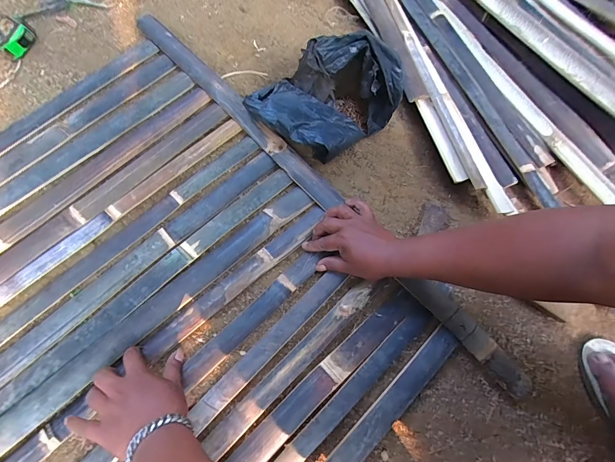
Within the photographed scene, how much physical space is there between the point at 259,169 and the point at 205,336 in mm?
294

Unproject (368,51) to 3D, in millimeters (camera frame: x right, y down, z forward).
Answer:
(90, -261, 473)

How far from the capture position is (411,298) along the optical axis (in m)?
0.510

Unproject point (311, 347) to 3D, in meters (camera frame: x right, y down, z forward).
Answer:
(0.005, 0.172, 0.479)

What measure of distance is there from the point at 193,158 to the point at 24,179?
0.286 metres

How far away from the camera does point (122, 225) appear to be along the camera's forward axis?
552mm

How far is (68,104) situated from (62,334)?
424 mm

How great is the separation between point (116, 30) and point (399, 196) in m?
0.688

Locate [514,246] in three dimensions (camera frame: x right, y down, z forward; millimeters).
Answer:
(213, 16, 334)

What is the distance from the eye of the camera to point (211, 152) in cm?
59.5

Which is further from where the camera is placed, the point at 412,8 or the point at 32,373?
the point at 412,8

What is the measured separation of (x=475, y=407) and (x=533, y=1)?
2.712 ft

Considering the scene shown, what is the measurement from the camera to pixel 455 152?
0.559m

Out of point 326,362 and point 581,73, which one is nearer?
point 326,362

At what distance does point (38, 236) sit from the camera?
51.9 centimetres

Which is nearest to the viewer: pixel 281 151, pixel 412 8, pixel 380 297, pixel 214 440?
pixel 214 440

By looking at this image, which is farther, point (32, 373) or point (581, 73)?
point (581, 73)

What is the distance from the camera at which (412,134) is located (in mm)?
623

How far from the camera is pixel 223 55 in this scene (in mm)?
681

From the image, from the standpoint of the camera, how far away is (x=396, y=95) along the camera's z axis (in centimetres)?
54.6

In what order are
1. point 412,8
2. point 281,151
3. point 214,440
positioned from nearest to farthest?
point 214,440
point 281,151
point 412,8

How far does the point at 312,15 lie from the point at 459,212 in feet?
1.791

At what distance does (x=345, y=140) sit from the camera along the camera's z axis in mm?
556
